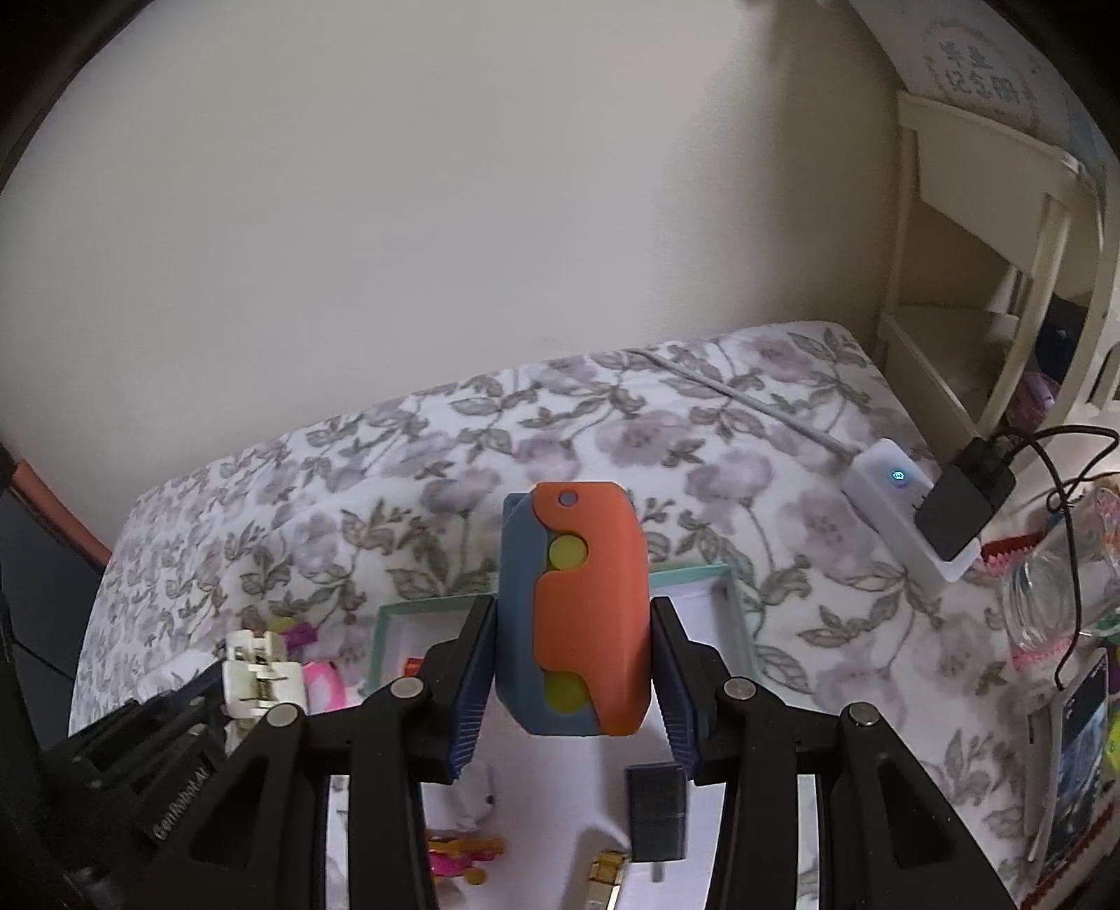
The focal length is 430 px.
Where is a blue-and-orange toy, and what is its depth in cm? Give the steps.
Pixel: (573, 579)
Endpoints: (497, 608), (649, 608)
Apparent size = 649 − 497 = 152 px
Physical size ≈ 4.1 cm
Depth = focal length × physical size ÷ apparent size = 430 × 4.1 ÷ 152 = 11.6 cm
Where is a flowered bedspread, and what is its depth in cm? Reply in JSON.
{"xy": [351, 513], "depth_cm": 37.0}
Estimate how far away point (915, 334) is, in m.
0.345
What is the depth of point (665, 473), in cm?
32.1
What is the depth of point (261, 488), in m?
0.445
